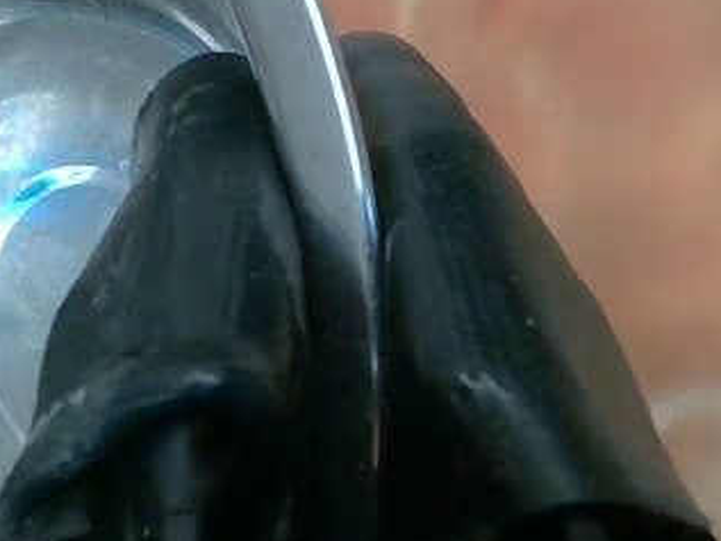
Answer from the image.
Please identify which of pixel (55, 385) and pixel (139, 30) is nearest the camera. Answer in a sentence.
When pixel (55, 385) and pixel (139, 30) are compared by distance to the camera, the closer is pixel (55, 385).
